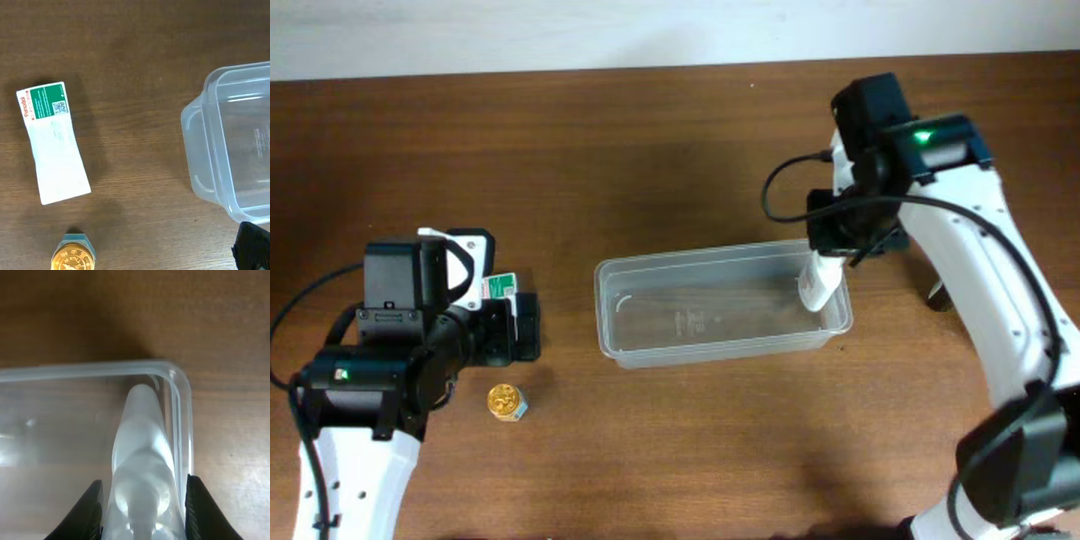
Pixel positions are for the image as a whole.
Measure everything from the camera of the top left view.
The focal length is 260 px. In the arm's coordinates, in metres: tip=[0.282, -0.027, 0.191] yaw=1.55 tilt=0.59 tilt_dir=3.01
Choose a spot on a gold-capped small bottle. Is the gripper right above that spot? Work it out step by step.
Gold-capped small bottle: at (72, 263)
Going straight down, the gripper lands at: (96, 197)
Error right in the picture ≈ -0.022 m
Error up in the picture ≈ -0.054 m
Picture right, in the arm's axes = (cos(yaw), sin(yaw)) = (cos(1.55), sin(1.55)) = (0.021, 1.000)
Picture up, in the arm's axes = (-sin(yaw), cos(yaw)) = (-1.000, 0.021)
Move = error right × picture right + error up × picture up = -0.022 × (0.021, 1.000) + (-0.054) × (-1.000, 0.021) = (0.054, -0.023) m
Goal = tip + move = (0.282, -0.027) + (0.054, -0.023) = (0.336, -0.050) m
Length of the move = √(0.054² + (-0.023)²) = 0.059 m
Lined up (within 0.02 m)? 0.059 ≥ 0.02, so no
